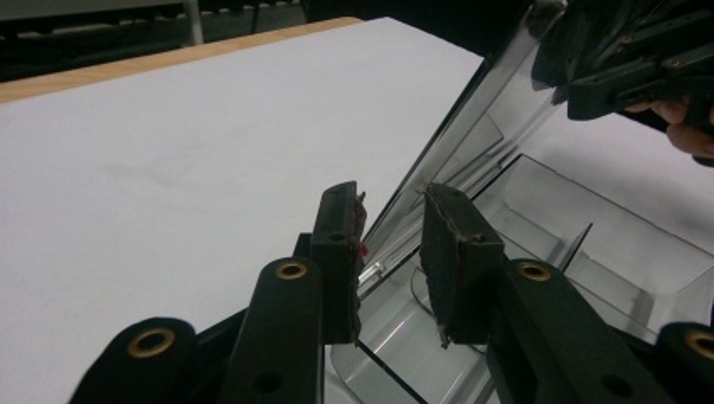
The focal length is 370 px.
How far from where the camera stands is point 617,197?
0.302m

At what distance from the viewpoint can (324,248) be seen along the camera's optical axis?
2.96 inches

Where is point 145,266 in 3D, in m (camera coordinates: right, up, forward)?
(-0.113, -0.035, 0.196)

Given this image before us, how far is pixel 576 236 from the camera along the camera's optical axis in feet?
0.804

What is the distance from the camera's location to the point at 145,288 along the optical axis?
0.187 m

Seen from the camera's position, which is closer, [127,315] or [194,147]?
[127,315]

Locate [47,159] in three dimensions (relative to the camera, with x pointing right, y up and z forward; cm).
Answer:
(-20.8, 2.9, 24.5)

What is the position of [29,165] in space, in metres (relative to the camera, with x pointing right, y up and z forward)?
(-0.214, 0.023, 0.237)

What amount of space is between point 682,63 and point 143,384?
0.253 m

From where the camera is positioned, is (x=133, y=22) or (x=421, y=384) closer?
(x=421, y=384)

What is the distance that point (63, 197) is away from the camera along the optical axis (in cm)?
22.2

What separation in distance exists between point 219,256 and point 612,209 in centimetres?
23.6

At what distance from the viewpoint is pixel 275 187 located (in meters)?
0.254

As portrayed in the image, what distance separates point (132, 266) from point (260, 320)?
0.568 ft

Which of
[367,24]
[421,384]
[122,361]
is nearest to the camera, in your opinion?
[122,361]

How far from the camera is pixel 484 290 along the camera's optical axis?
0.236ft

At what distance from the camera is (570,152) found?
13.53 inches

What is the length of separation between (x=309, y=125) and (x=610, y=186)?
267mm

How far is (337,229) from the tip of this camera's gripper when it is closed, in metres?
0.035

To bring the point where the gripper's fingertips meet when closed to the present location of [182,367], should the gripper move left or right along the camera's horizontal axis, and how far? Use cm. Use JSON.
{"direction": "left", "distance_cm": 3.6}

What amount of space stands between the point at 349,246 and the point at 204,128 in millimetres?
256

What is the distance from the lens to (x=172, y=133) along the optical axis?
0.282m

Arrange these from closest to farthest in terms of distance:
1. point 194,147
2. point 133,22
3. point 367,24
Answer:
point 194,147 → point 367,24 → point 133,22

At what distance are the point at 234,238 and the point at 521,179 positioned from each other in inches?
7.56

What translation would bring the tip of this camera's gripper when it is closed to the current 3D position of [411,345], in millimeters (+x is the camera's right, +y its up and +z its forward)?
(18, -66, 70)

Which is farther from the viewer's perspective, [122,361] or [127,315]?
[127,315]

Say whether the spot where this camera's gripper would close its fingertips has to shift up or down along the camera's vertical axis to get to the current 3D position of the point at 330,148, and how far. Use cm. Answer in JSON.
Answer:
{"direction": "up", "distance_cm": 4.9}
